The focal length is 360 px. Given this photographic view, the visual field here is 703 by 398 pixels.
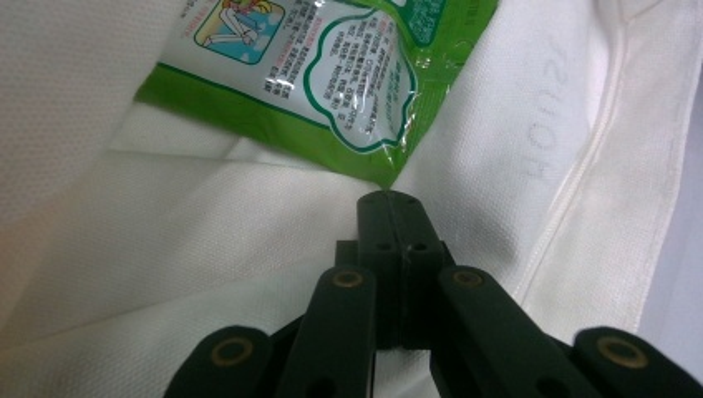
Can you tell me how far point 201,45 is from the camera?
10.3cm

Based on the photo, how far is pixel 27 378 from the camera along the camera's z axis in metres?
0.069

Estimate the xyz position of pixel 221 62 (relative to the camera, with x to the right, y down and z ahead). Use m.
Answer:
(-0.037, -0.039, 0.103)

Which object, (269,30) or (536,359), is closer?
(536,359)

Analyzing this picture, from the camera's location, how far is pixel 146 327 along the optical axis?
7.5 cm

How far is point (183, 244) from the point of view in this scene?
88 mm

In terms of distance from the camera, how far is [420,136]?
0.125 m

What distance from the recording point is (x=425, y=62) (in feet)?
0.425

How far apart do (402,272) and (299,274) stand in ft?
0.097

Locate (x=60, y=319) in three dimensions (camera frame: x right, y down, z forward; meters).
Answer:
(-0.060, 0.025, 0.074)

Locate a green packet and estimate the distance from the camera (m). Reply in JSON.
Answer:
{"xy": [332, 75], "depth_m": 0.109}

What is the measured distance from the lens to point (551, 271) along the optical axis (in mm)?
125

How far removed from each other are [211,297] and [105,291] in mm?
22

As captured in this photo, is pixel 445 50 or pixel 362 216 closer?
pixel 362 216

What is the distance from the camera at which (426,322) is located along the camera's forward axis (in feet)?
0.250

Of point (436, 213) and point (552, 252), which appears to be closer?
point (436, 213)

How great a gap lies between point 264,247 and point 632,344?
7.7cm

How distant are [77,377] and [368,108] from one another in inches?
3.69
